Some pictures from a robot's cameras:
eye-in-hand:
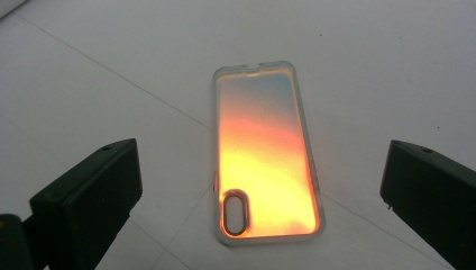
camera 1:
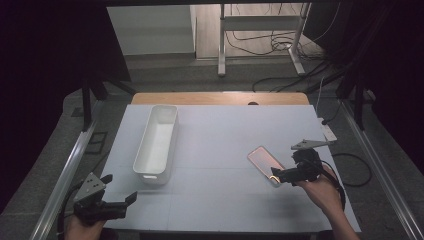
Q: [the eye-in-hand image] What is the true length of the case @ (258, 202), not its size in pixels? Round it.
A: 6 inches.
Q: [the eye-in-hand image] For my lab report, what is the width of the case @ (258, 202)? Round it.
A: Maybe 3 inches.
